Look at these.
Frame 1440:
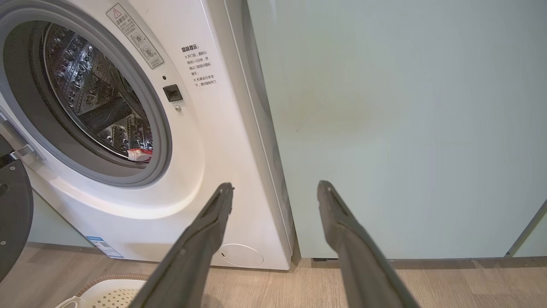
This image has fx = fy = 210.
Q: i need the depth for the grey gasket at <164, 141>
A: 0.354 metres
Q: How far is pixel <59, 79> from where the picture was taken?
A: 0.460 metres
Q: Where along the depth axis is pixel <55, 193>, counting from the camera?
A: 0.483 metres
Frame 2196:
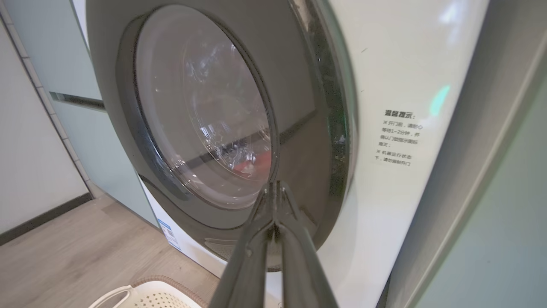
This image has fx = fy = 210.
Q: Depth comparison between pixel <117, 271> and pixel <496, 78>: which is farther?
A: pixel <117, 271>
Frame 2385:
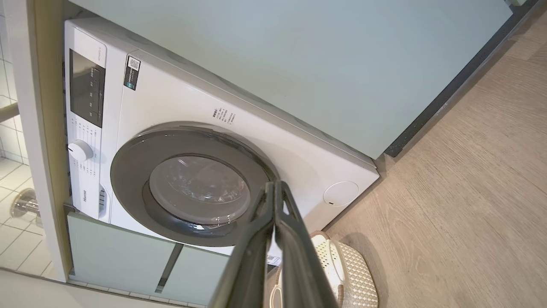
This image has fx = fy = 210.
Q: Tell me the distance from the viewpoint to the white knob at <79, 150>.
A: 0.523 metres
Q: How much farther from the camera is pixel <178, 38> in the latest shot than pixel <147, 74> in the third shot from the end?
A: 0.113 metres
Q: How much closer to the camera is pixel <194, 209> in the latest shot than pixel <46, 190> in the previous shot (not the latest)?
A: 0.131 metres
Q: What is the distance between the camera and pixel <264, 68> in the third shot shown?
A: 0.442 metres
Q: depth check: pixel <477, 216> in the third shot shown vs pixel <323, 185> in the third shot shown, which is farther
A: pixel <323, 185> in the third shot shown
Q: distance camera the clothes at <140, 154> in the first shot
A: 0.476 metres
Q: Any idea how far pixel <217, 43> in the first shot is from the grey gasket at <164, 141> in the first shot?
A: 0.199 metres
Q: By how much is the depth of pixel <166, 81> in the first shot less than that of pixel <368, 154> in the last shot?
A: 0.293 metres
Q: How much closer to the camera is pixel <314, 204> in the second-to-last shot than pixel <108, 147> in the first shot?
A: 0.311 metres
